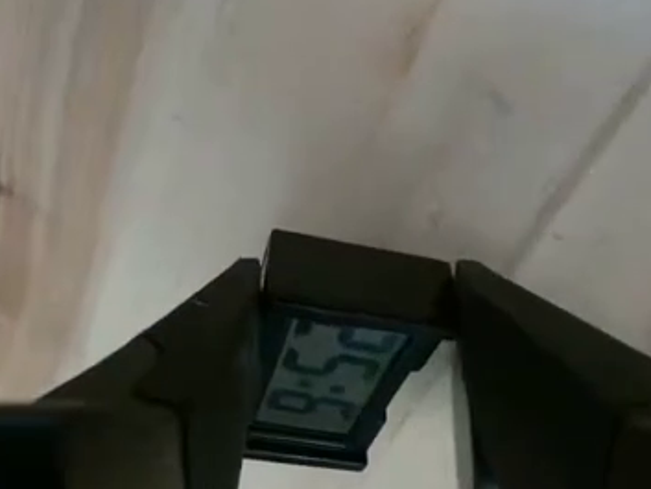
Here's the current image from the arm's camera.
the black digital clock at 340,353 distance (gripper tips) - 1.2 centimetres
